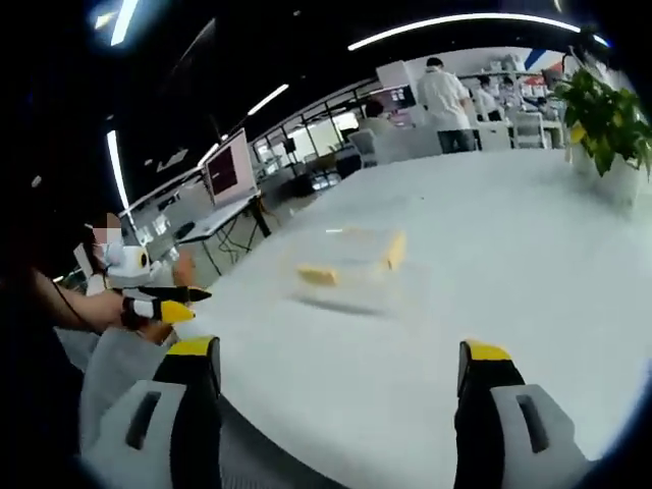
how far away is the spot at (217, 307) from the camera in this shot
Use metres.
0.441 m
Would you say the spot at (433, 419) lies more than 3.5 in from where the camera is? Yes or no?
Yes
